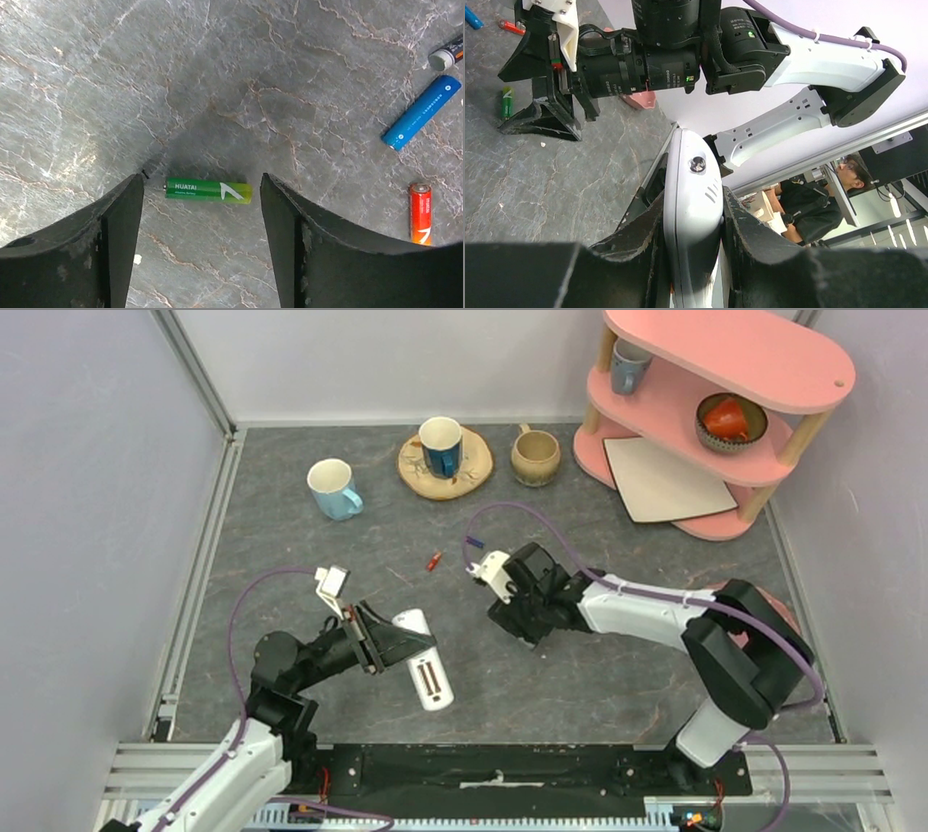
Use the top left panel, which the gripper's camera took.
Are my finger tips less than 240mm off from the dark battery located at x=447, y=54? Answer yes or no.
Yes

Distance from the end of the fingers to the red battery located at x=420, y=214, please.
My estimate: 132mm.

Along the approach axis only, how far from the fingertips to the blue battery located at x=422, y=113?
Close to 26mm.

